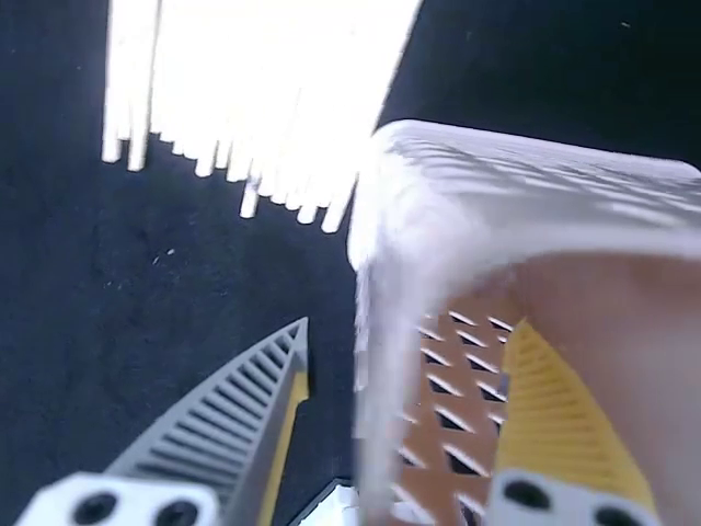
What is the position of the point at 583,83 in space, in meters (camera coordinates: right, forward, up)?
(0.095, 0.195, 0.067)

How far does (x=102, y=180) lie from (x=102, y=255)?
35mm

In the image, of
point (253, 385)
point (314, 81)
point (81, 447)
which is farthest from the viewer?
point (81, 447)

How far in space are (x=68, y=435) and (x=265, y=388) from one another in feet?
0.695

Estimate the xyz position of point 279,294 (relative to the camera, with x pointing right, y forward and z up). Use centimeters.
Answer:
(-2.7, 22.9, -1.7)

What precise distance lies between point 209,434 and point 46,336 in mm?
190

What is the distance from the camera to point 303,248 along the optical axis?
0.221 m

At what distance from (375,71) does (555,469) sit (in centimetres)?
15.3

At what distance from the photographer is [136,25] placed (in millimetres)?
190

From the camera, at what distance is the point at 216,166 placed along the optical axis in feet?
0.681

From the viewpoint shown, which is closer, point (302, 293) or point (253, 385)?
point (253, 385)

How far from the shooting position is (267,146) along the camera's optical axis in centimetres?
20.1

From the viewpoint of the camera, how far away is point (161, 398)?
0.251 metres

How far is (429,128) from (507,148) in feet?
0.108

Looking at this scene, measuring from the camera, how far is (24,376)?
0.249m

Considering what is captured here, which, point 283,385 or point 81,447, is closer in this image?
point 283,385

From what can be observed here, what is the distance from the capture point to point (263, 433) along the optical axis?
9.2 centimetres

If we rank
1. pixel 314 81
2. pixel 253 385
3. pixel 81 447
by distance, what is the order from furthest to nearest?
pixel 81 447, pixel 314 81, pixel 253 385

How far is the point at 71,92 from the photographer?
0.660 ft

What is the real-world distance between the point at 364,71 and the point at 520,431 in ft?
0.472

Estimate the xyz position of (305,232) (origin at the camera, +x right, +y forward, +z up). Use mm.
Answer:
(-15, 219, 11)

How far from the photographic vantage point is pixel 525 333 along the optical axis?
124 millimetres

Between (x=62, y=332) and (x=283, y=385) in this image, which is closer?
(x=283, y=385)
